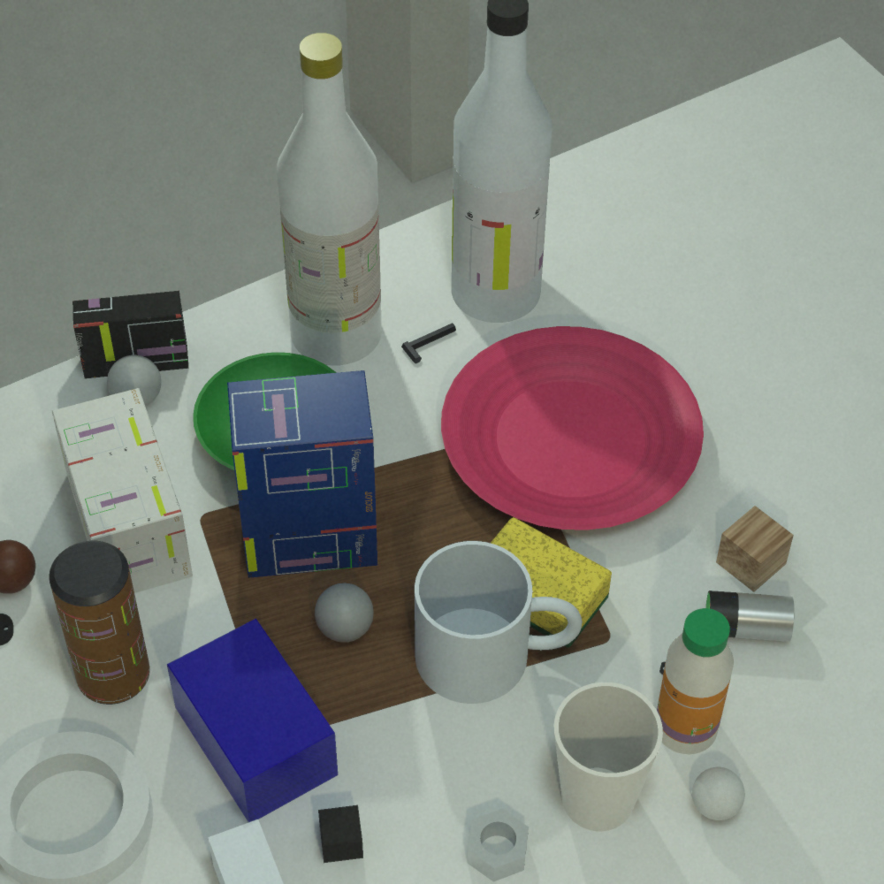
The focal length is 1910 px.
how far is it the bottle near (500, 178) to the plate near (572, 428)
roughly 0.21 m
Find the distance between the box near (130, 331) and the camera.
roughly 1.52 m
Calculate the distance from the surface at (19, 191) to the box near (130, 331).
roughly 1.46 m
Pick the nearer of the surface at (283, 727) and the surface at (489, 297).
the surface at (283, 727)
